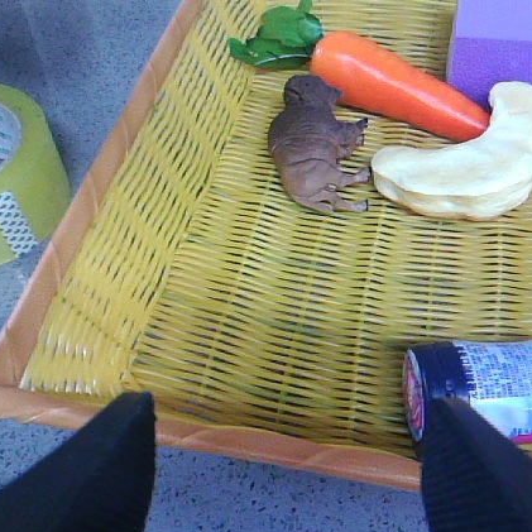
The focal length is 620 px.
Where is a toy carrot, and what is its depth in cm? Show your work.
Location: (378, 82)
Opposite edges: (349, 104), (376, 42)
Size in pixels = sqrt((376 - 349)^2 + (104 - 42)^2) = 68 px
Real size ≈ 4.1 cm
Distance from the camera = focal length * real size / size in pixels = 620 * 4.1 / 68 = 37.4 cm
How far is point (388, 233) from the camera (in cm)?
35.8
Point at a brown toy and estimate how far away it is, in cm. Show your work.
Location: (308, 142)
Opposite edges: (268, 145), (361, 141)
Size in pixels = sqrt((361 - 268)^2 + (145 - 141)^2) = 93 px
Real size ≈ 5.8 cm
Distance from the camera = focal length * real size / size in pixels = 620 * 5.8 / 93 = 38.7 cm
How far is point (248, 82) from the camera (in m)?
0.424
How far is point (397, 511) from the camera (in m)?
0.280
